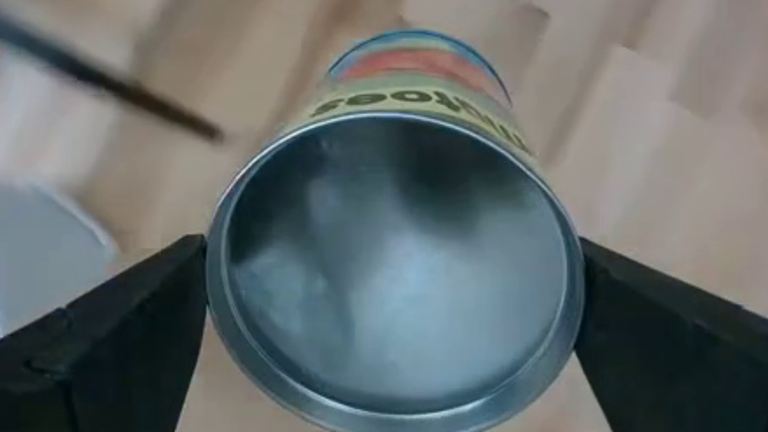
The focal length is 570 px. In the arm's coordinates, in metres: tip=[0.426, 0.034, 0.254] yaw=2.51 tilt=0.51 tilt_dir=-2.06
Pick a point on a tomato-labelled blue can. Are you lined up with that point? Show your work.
Tomato-labelled blue can: at (394, 278)
Going straight down, the gripper lands at: (385, 260)
Offset right in the picture: about 0.002 m
Offset up in the picture: about -0.004 m
Picture right, in the arm's axes = (cos(yaw), sin(yaw)) = (cos(2.51), sin(2.51)) = (-0.807, 0.590)
Picture up, in the arm's axes = (-sin(yaw), cos(yaw)) = (-0.590, -0.807)
Move = offset right * picture right + offset up * picture up = 0.002 * (-0.807, 0.590) + (-0.004) * (-0.590, -0.807) = (0.001, 0.004) m
Target = tip + move = (0.426, 0.034) + (0.001, 0.004) = (0.427, 0.038) m
Length of the move = sqrt(0.001^2 + 0.004^2) = 0.004 m
Lined up (within 0.02 m)? 0.004 < 0.02, so yes
